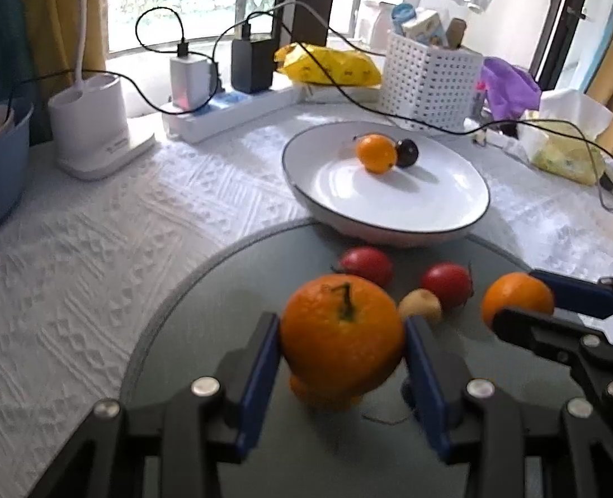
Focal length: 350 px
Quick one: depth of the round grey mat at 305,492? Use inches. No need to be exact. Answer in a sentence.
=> Relative to the camera, the round grey mat at 305,492 sits at a depth of 5 inches.
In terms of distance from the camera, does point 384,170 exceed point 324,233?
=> Yes.
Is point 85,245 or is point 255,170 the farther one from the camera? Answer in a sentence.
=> Seen from the camera, of point 85,245 and point 255,170 the further one is point 255,170.
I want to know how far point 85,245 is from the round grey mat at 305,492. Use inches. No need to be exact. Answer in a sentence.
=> Measured in 3D, the distance from point 85,245 to the round grey mat at 305,492 is 9 inches.
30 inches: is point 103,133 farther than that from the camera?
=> No.
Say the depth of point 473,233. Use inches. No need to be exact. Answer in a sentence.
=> From the lens, point 473,233 is about 11 inches away.
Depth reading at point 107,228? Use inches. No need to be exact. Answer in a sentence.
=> The estimated depth of point 107,228 from the camera is 9 inches.
